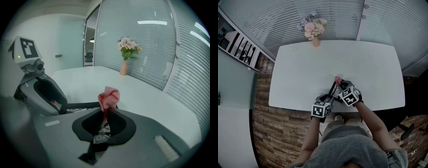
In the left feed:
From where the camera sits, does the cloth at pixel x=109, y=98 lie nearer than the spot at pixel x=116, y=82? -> yep
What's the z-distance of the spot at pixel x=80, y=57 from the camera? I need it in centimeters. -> roughly 148.1 cm
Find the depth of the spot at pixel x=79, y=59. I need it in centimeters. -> roughly 150.1 cm
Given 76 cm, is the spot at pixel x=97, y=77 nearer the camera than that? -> yep
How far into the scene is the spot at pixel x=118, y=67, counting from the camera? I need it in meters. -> roughly 0.537 m
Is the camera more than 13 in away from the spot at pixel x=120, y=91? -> nope
